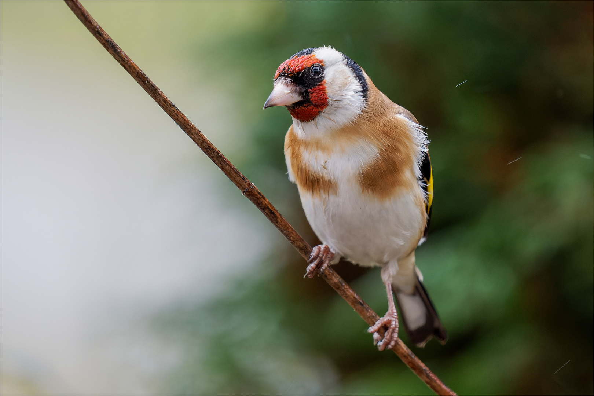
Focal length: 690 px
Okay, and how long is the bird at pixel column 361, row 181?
roughly 0.113 metres
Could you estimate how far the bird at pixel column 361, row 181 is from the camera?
roughly 0.240 metres
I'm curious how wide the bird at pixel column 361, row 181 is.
roughly 0.048 metres
